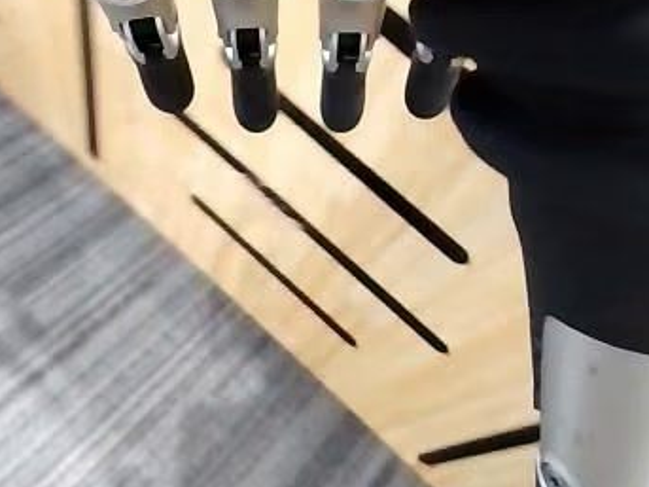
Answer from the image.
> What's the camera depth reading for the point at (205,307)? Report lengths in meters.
I'd estimate 0.682 meters.
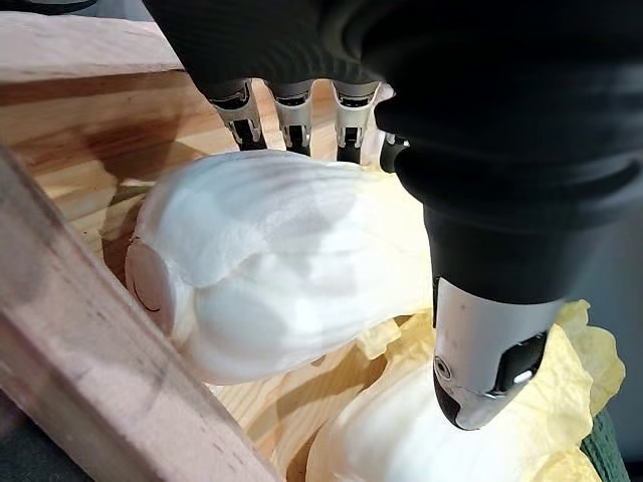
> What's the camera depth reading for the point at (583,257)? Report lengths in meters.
I'd estimate 0.063 meters.
